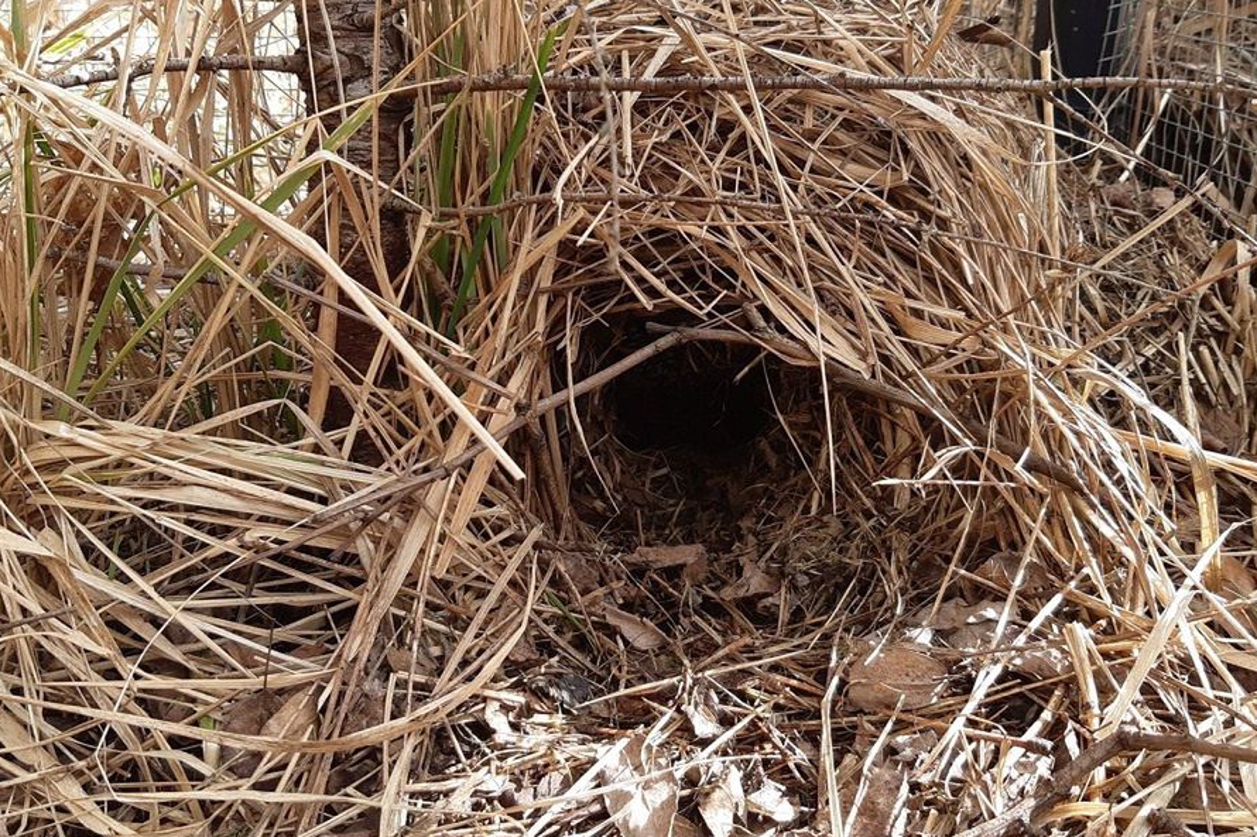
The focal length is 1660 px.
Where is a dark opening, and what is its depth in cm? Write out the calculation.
Position in the image: (694, 402)
Edge pixels: (608, 411), (770, 393)
Span in the image = √((770 - 608)² + (411 - 393)²) = 163 px
Physical span ≈ 12.8 cm
Depth = focal length · physical span / span in the image = 1660 · 12.8 / 163 = 130.4 cm
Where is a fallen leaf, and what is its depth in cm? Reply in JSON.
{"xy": [646, 801], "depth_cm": 87.4}
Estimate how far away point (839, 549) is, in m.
1.06
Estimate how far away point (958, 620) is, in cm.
96.4
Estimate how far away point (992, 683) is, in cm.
91.6
